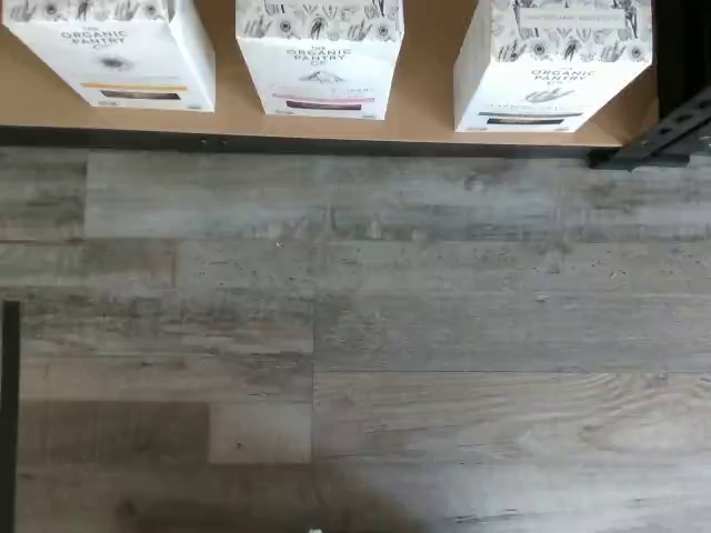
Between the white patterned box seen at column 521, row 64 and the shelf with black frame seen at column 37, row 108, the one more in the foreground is the white patterned box.
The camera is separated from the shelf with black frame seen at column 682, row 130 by 622 mm.
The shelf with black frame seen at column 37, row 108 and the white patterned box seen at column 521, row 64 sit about 467 mm from each other.
